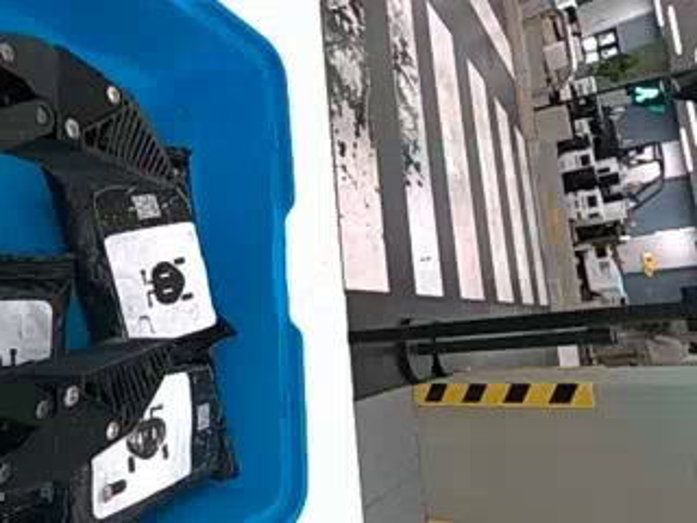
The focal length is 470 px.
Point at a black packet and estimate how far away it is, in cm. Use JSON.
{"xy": [127, 223], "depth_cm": 26.0}
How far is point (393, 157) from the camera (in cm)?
252.6
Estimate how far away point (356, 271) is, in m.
2.013
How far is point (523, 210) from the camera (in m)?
5.353
